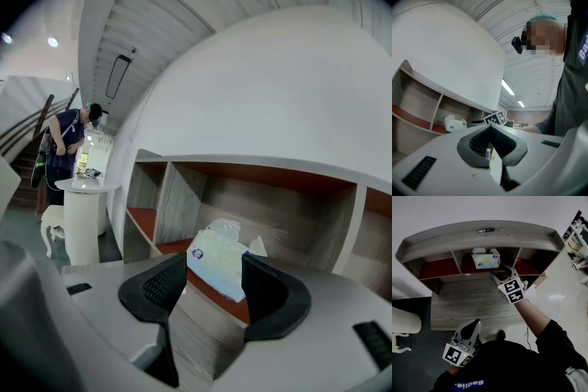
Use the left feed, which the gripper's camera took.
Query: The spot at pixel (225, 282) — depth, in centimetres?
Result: 16.0 centimetres
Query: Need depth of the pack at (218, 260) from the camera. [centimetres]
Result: 18.6 centimetres
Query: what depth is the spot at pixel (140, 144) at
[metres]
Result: 0.941 metres
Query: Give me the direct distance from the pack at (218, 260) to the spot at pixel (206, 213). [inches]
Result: 6.5 inches
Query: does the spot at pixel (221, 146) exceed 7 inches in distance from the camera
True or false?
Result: true
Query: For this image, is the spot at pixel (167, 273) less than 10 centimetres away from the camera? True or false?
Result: true
